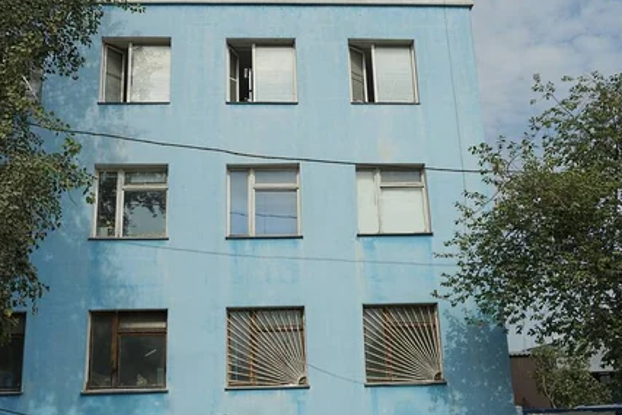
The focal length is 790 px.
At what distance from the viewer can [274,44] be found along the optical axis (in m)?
16.4

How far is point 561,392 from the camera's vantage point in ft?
93.8

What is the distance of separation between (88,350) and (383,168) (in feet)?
21.6

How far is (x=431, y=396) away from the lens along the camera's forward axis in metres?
14.1

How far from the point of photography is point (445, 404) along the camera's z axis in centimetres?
1411

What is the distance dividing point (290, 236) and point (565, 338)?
5195mm

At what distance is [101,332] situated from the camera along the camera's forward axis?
1421 cm

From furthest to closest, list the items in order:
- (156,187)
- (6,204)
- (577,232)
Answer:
(156,187) → (577,232) → (6,204)

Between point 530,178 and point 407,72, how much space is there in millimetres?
4655

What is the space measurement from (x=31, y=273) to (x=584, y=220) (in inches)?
333

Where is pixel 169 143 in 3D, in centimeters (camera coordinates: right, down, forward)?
(-276, -125, 1532)

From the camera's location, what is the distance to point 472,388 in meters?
14.2

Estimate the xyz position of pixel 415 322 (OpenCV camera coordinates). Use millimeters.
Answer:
(1942, 2131, 14629)

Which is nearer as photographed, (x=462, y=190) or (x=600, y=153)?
(x=600, y=153)

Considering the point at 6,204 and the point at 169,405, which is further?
the point at 169,405

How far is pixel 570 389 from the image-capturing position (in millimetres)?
28557

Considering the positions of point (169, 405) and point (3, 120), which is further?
point (169, 405)

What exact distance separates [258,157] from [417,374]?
5.08m

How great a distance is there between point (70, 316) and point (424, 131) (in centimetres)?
765

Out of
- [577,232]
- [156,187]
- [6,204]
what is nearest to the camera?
[6,204]

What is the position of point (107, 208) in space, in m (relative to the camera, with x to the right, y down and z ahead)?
(-3.93, 0.03, 15.09)

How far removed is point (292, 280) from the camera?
14.6 metres

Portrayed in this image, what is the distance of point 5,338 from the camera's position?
10.9 m
